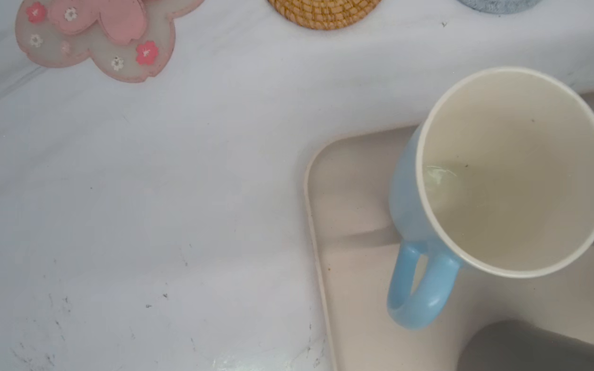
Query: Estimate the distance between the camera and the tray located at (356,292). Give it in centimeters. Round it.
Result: 22 cm
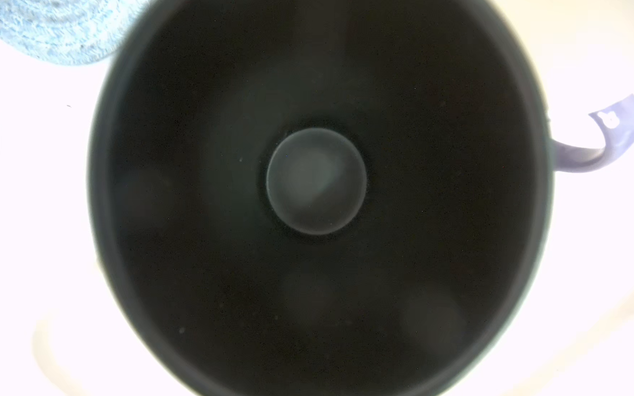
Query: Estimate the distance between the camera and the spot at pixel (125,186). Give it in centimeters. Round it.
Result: 5 cm
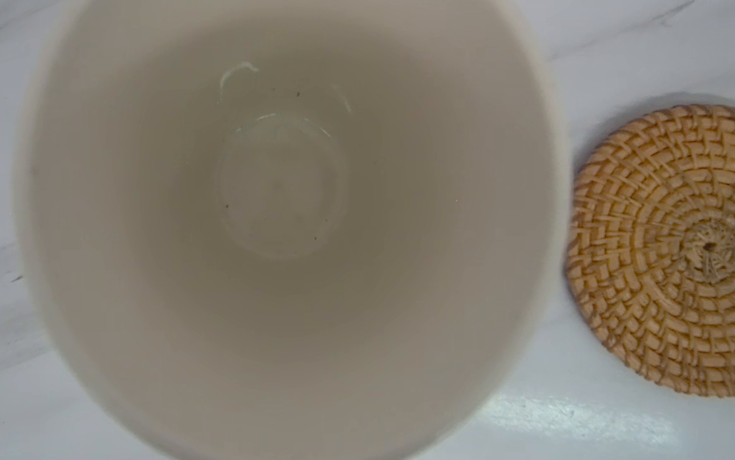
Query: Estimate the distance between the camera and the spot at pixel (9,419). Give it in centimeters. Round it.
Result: 17 cm
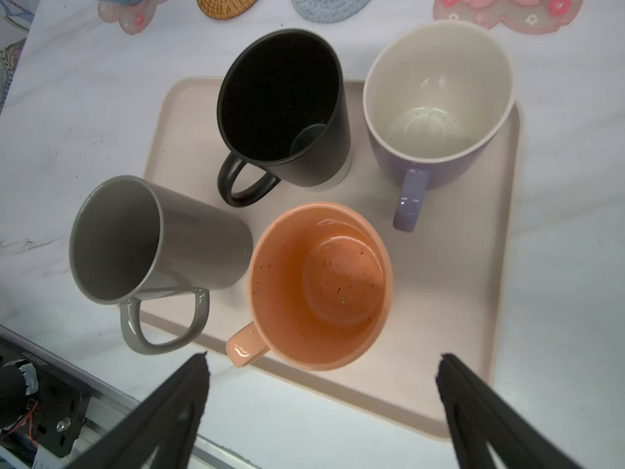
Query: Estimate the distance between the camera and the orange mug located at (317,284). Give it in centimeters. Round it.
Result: 24 cm
